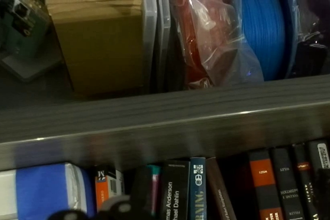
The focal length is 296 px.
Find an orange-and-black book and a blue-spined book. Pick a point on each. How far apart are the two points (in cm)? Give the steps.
Orange-and-black book: pixel (264, 194), depth ≈ 39.1 cm
Blue-spined book: pixel (199, 194), depth ≈ 37.6 cm
Difference in the image plane ≈ 8.8 cm
Depth difference = 39.1 - 37.6 = 1.5 cm
Straight-line distance = sqrt(difference in the image plane^2 + depth difference^2) = sqrt(8.8^2 + 1.5^2) = 8.9 cm
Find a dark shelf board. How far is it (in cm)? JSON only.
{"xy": [180, 112], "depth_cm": 22.2}
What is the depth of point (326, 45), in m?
0.381
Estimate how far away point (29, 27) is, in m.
0.377
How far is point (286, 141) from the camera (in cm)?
38.3
